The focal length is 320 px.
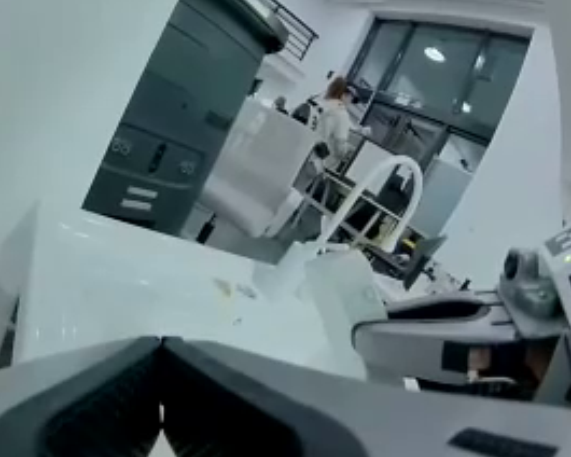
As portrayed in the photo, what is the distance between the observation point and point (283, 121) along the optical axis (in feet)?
5.255

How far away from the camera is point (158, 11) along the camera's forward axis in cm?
33.5

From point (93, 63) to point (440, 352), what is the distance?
43.9 centimetres

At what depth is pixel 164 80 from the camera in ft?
2.208

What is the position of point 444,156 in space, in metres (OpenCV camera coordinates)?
(2.751, -1.132, 5.675)

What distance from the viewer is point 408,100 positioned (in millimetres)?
6170

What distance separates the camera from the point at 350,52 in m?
6.850

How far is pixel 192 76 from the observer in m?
0.726

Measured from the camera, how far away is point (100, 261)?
0.378 m

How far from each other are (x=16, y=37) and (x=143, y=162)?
51.6cm

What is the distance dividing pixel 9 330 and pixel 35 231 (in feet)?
0.885

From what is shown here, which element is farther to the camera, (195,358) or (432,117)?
(432,117)

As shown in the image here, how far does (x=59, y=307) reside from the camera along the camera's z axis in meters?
0.261

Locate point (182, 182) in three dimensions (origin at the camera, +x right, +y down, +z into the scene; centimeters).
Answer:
(-28.9, -13.1, 89.5)

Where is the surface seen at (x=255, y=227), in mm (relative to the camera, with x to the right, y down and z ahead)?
(-122, -3, 1386)

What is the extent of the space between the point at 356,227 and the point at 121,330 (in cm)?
304.1

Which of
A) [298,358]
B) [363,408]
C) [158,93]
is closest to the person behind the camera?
[363,408]

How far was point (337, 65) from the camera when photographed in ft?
22.904

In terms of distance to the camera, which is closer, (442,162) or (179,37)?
(179,37)

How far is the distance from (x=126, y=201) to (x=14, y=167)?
462mm

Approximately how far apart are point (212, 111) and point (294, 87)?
6694 millimetres

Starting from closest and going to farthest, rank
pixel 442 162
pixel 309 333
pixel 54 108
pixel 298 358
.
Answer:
1. pixel 54 108
2. pixel 298 358
3. pixel 309 333
4. pixel 442 162

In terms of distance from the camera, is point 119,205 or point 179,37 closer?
point 179,37
